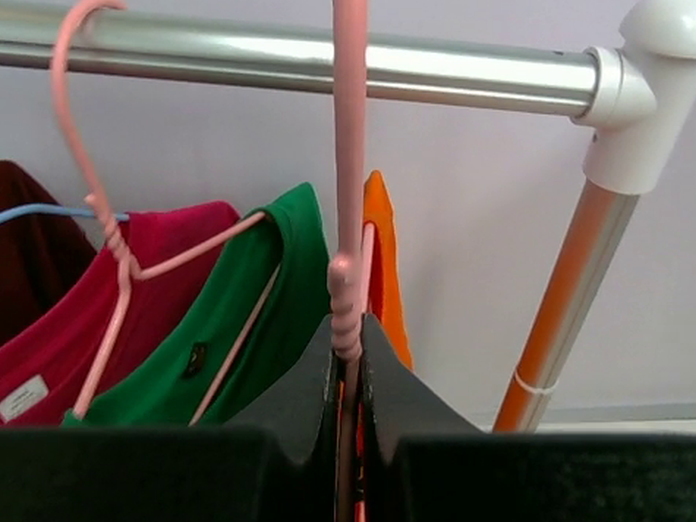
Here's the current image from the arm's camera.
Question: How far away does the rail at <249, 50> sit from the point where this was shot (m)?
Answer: 0.175 m

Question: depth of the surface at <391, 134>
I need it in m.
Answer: 0.461 m

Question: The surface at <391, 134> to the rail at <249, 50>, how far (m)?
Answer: 0.296 m

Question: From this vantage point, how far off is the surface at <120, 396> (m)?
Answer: 0.254 m

